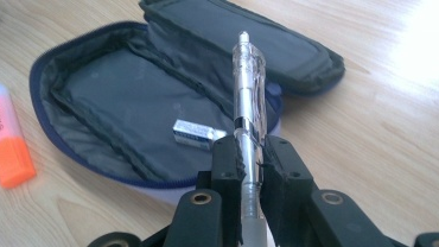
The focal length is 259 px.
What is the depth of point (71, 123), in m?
0.225
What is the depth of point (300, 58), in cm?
23.0
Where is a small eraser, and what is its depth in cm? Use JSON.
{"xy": [198, 131], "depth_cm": 20.5}
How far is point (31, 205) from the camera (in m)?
0.204
